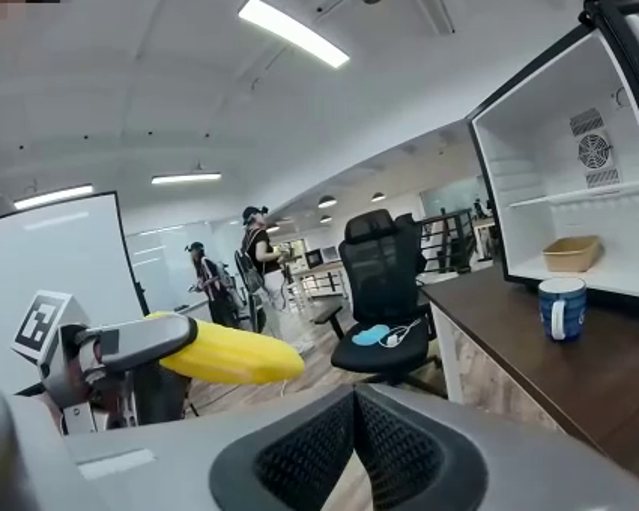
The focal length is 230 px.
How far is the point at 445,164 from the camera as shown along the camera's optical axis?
3490 mm

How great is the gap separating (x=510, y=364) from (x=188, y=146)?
5.06 m

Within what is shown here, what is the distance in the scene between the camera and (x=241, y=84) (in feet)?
9.67

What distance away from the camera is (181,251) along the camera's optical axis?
466.7 cm

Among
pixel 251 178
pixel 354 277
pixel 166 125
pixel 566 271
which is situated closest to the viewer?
pixel 566 271

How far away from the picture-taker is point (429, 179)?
371.4cm

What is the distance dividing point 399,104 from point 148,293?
17.953 feet

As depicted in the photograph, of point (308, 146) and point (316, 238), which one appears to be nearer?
point (308, 146)

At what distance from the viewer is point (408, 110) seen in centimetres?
274.9

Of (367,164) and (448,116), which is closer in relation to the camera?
(448,116)

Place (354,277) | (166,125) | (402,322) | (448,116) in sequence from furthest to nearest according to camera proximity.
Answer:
(166,125)
(448,116)
(354,277)
(402,322)

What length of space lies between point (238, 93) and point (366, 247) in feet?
11.00

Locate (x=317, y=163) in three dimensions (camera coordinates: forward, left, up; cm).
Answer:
(389.2, 5.2, 162.9)

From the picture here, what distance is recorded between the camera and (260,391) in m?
1.85

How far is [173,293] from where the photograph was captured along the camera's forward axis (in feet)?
14.21

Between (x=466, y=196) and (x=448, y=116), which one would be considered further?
(x=466, y=196)

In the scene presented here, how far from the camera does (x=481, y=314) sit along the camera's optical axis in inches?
16.88

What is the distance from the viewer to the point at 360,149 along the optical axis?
10.979 feet

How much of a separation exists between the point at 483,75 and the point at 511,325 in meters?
3.42

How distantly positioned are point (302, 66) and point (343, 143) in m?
1.31

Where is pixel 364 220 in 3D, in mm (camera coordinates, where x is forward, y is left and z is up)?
(1435, -287, 230)

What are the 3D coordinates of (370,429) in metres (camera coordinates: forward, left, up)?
(0.081, -0.020, -0.075)

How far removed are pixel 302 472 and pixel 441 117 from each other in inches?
136.95
